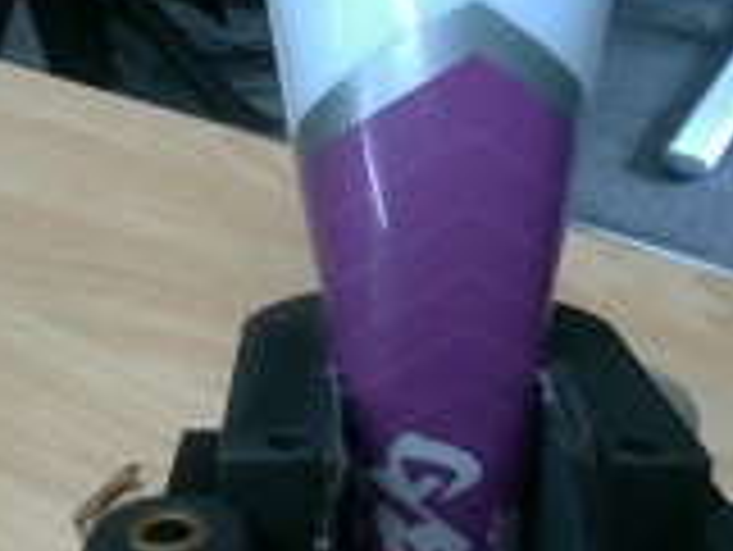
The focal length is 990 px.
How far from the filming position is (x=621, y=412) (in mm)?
83

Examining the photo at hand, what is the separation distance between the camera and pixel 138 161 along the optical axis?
1.587ft

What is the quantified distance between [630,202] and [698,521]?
1.348 m

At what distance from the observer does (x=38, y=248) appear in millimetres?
441

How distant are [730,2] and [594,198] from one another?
1.915 ft

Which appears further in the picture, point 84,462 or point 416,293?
point 84,462

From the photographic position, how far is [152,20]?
1499mm

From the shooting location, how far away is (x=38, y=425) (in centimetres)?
36.5

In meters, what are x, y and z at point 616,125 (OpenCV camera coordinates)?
(0.372, -0.221, 1.509)

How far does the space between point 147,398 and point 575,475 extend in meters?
0.310

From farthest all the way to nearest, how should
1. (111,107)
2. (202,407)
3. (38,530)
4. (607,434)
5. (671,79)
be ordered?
1. (671,79)
2. (111,107)
3. (202,407)
4. (38,530)
5. (607,434)

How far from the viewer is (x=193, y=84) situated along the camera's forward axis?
5.050 ft

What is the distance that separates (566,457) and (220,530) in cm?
3.0

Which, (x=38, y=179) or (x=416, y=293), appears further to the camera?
(x=38, y=179)

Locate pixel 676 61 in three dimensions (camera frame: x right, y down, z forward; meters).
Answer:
(0.492, -0.338, 1.622)

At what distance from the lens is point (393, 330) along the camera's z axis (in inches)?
3.34

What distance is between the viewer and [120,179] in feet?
1.551

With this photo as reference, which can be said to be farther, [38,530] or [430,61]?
[38,530]

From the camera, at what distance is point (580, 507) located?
78 millimetres

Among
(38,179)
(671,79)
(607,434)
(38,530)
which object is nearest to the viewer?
(607,434)

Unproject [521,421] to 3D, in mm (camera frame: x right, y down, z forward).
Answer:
(14, 13, 88)

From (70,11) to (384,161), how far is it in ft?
5.134

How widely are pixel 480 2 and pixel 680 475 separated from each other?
40 mm
